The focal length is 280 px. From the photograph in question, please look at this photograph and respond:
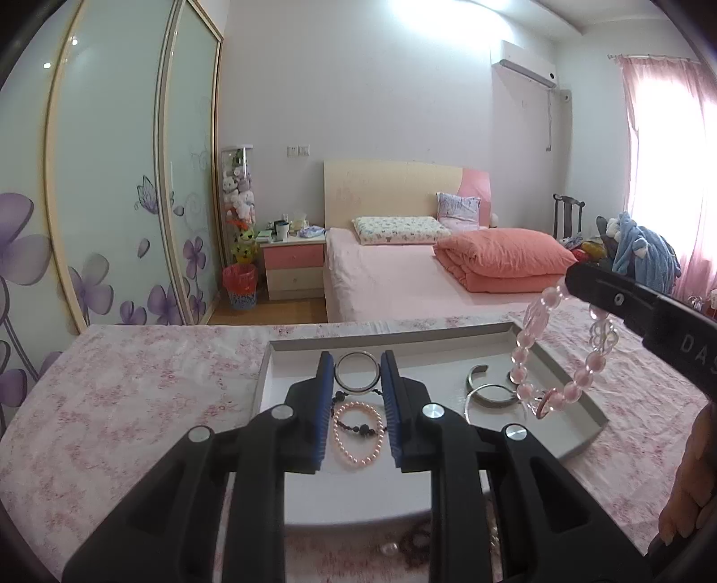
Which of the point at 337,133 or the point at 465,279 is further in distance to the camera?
the point at 337,133

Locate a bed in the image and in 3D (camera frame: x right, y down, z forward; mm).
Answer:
(403, 278), at (228, -68, 1337)

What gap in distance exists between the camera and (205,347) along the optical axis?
331 millimetres

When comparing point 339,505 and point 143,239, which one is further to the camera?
point 143,239

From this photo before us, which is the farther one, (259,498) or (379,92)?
(379,92)

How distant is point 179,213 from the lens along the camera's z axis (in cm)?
132.7

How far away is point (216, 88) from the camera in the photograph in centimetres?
151.8

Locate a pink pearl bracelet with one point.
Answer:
[357,435]

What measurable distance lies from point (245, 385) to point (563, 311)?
0.554 m

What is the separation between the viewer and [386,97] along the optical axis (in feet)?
5.967

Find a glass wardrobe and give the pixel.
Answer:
(112,180)

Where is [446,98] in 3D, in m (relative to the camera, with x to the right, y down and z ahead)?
(0.770, -1.680, 1.867)

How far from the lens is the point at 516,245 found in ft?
3.832

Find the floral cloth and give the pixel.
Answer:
(135,395)

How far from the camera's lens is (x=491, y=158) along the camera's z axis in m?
2.145

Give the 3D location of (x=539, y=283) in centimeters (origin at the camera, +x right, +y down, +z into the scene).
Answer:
(92.0, -4.5, 117.1)

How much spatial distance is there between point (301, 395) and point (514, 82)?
318.7cm

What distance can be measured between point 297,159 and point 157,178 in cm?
114.3

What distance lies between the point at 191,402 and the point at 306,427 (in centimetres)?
24.8

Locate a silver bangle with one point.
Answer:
(357,371)

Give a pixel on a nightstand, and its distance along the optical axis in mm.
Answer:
(294, 269), 1936 mm

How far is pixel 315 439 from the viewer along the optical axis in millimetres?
69

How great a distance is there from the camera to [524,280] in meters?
1.158
